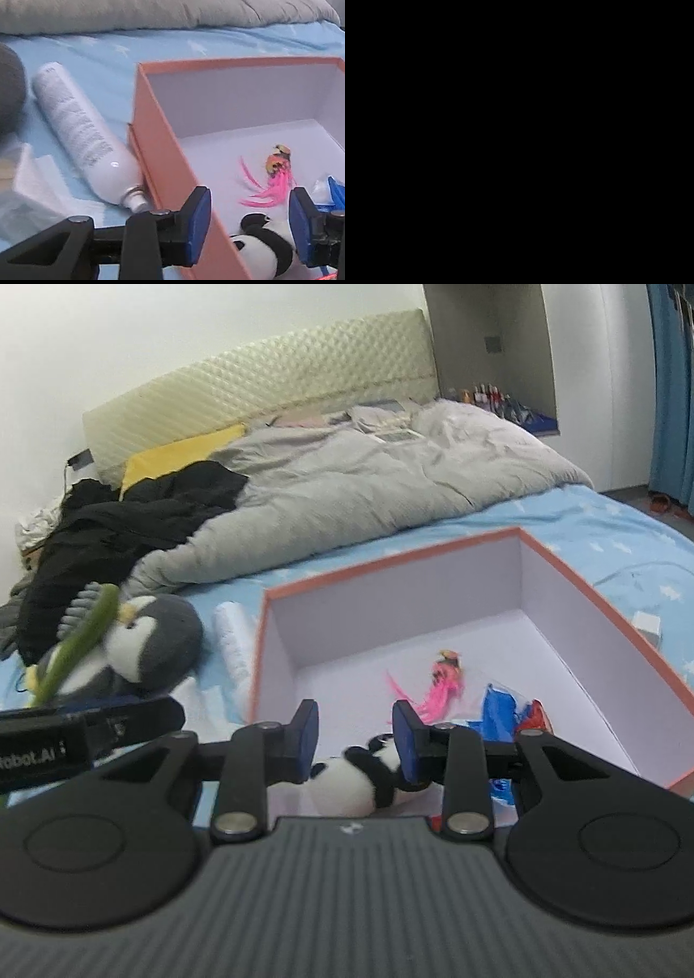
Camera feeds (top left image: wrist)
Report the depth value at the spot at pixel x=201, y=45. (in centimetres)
66.4 centimetres
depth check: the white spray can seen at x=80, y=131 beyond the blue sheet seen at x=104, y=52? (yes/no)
no
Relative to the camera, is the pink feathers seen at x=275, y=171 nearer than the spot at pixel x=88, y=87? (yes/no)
yes
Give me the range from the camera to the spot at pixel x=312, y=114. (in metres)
0.550 metres
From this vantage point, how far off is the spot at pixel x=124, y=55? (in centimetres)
59.8 centimetres
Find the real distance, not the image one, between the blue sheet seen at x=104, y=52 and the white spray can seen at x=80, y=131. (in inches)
9.2 inches
